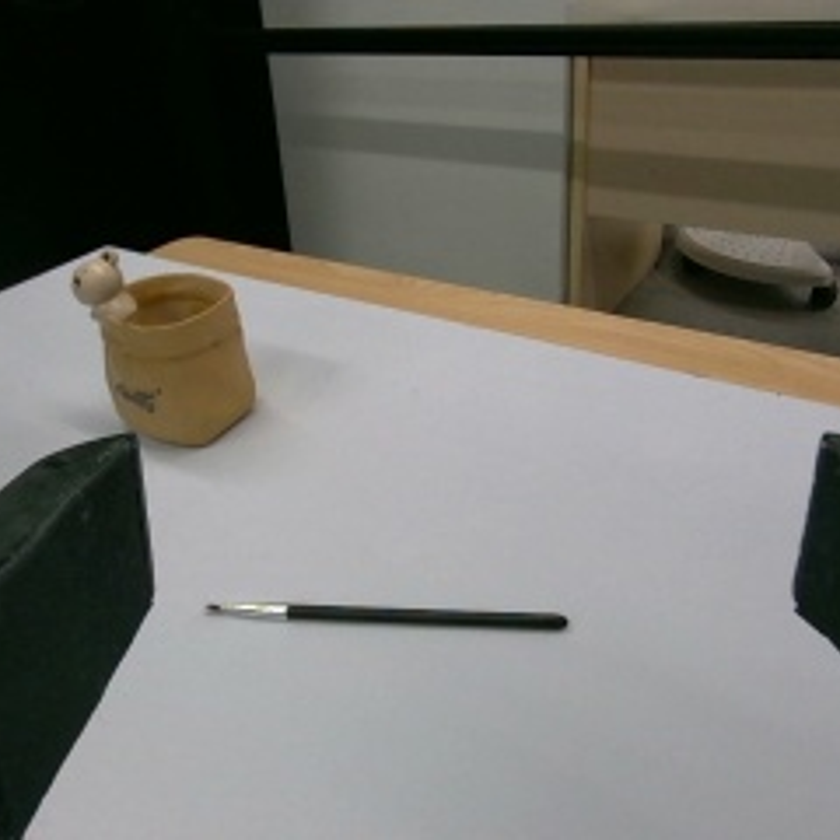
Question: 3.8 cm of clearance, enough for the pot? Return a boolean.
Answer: false

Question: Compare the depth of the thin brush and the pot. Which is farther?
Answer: pot

